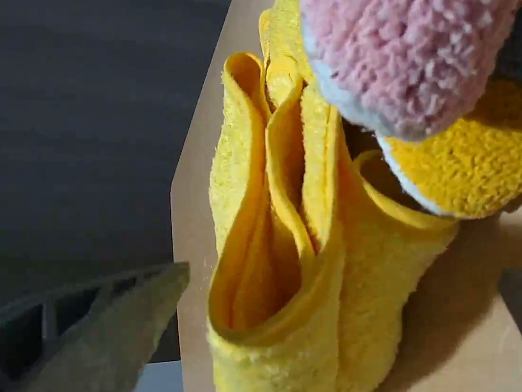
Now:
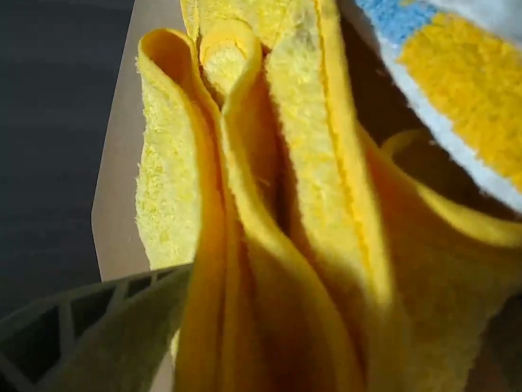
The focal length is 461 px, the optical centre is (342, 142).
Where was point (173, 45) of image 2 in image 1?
[249, 66]
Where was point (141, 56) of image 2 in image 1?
[225, 72]
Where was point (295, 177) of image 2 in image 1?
[304, 170]
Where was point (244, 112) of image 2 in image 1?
[283, 124]
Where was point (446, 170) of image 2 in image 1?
[388, 176]
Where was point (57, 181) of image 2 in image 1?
[146, 150]
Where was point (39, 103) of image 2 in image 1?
[138, 79]
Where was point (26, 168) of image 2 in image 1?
[119, 135]
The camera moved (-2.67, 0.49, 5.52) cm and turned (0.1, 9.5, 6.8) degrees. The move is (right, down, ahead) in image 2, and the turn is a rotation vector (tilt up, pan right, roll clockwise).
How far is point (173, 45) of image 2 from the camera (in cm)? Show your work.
In image 1: (249, 66)
Lens distortion: small
With the camera's turn undone = (249, 66) rotated by (-0.1, -9.5, -6.8) degrees = (157, 80)
Disparity in y = 80 − 45 = 35 px
Pixels from centre = 80 − 142 = -62 px
Depth = (focal length × move down − pixels from centre × move ahead) / disparity = (461 × 0.49 − (-62) × 5.52) / 35 = (225.89 − (-342.24)) / 35 = 568.13 / 35 = 16.2 cm
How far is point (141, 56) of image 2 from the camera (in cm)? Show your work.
In image 1: (225, 72)
Lens distortion: small
With the camera's turn undone = (225, 72) rotated by (-0.1, -9.5, -6.8) degrees = (131, 89)
Disparity in y = 89 − 56 = 33 px
Pixels from centre = 89 − 142 = -53 px
Depth = (focal length × move down − pixels from centre × move ahead) / disparity = (461 × 0.49 − (-53) × 5.52) / 33 = (225.89 − (-292.56)) / 33 = 518.45 / 33 = 15.7 cm
